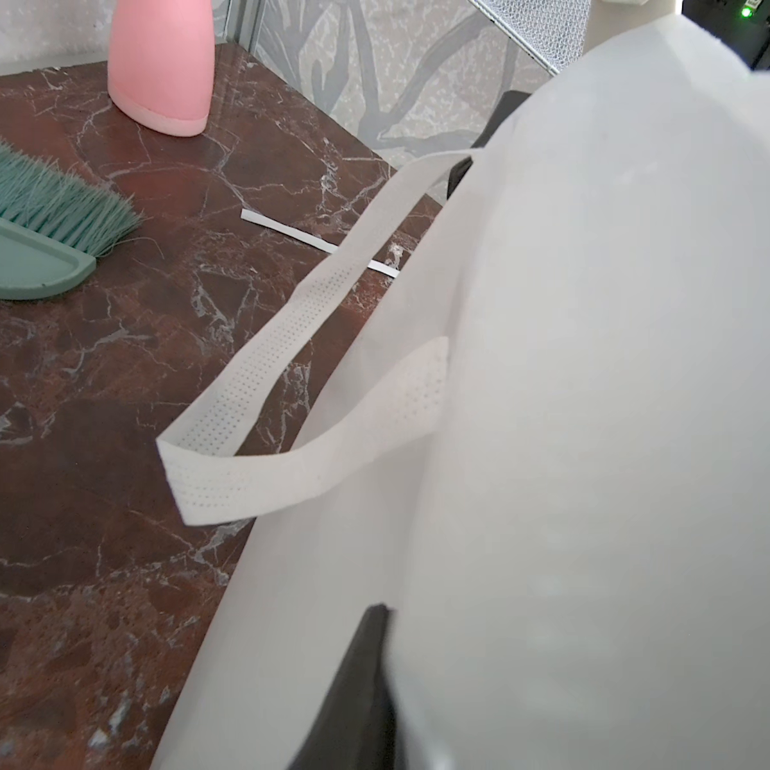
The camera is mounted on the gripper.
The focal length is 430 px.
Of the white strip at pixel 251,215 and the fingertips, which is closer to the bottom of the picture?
the fingertips

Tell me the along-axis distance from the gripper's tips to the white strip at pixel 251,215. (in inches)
14.6 in

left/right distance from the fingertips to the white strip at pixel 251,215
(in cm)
16.2 cm left

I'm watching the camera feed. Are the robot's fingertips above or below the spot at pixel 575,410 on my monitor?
below

